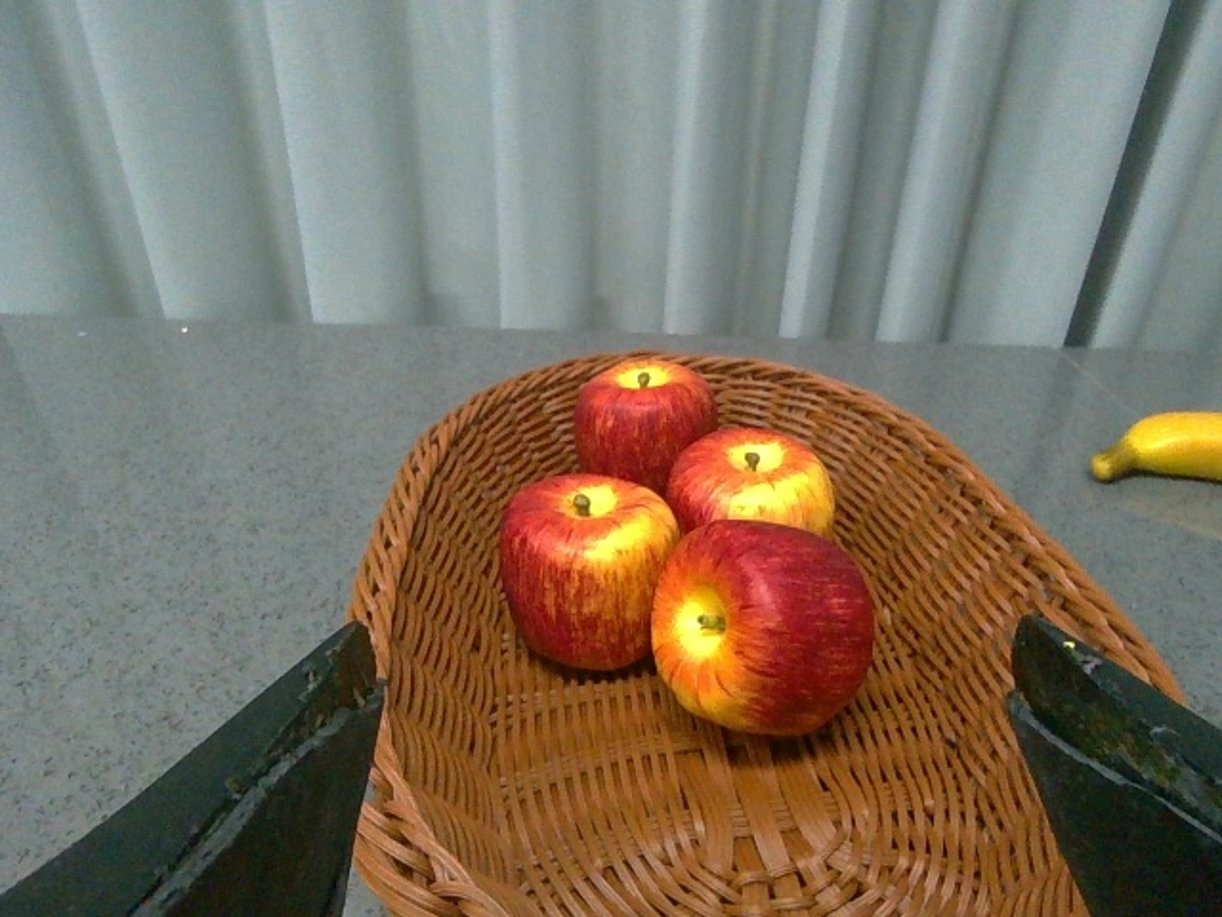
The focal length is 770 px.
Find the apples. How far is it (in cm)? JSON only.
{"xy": [764, 619], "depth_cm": 22.0}
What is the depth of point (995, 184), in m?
0.609
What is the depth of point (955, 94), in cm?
55.3
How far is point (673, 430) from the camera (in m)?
0.338
